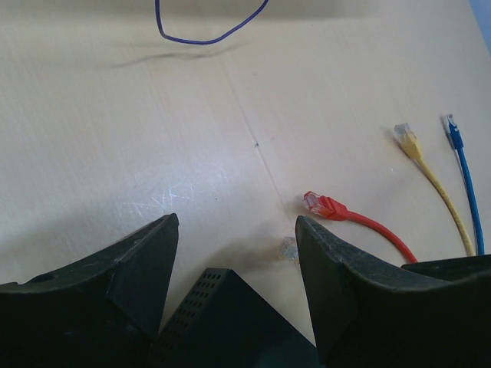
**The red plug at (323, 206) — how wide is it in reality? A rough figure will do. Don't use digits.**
fourteen millimetres

